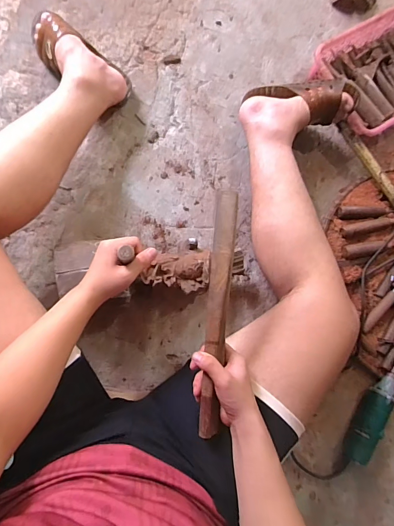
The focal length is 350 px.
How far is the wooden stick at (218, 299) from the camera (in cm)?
50.3
